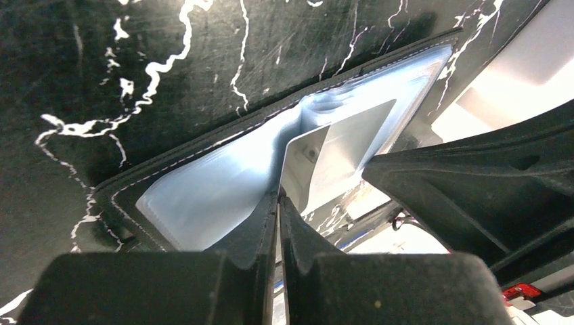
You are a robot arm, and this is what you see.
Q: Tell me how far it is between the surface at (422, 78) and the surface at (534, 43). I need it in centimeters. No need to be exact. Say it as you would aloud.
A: Twelve centimetres
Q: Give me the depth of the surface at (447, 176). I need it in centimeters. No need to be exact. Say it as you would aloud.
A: Fifteen centimetres
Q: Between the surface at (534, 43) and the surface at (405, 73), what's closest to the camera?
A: The surface at (405, 73)
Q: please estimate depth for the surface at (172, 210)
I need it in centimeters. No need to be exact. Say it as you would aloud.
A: Eleven centimetres
